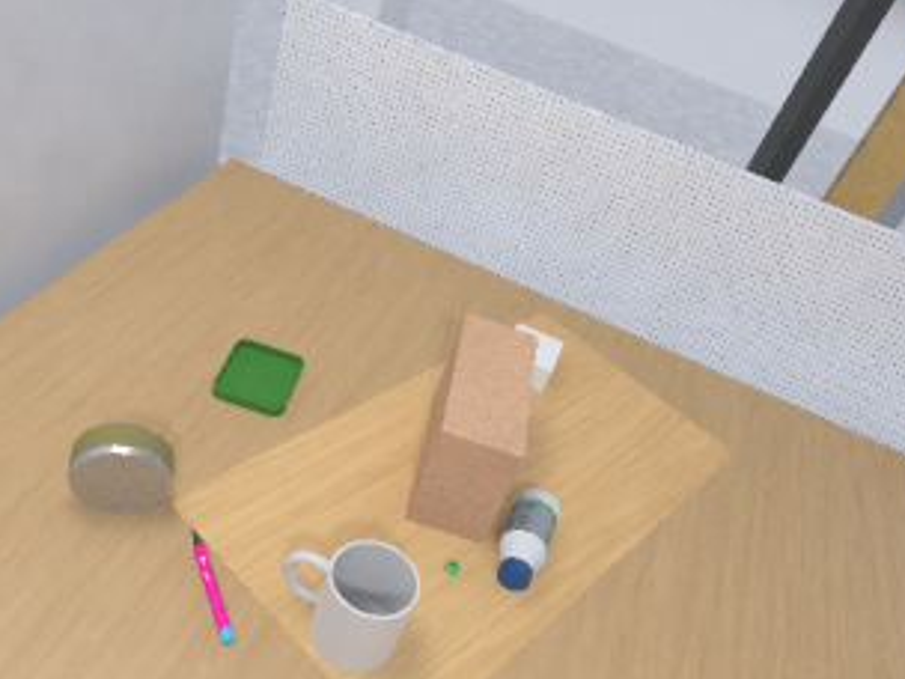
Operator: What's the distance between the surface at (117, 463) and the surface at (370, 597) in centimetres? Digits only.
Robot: 23.8
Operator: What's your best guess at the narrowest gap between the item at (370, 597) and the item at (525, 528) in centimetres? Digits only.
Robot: 10.6
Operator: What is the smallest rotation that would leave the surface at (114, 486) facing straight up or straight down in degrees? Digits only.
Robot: 90
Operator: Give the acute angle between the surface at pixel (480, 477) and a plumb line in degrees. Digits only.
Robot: 0
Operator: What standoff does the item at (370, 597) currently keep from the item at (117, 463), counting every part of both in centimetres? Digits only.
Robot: 11.9
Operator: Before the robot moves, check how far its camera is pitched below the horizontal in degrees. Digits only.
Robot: 35
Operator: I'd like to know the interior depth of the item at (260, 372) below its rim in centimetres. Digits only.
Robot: 0.9
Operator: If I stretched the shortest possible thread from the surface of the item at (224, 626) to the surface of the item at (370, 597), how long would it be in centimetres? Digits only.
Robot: 5.2
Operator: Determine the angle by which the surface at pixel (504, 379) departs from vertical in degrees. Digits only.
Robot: 90
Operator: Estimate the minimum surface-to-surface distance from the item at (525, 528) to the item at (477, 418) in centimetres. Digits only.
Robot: 1.4
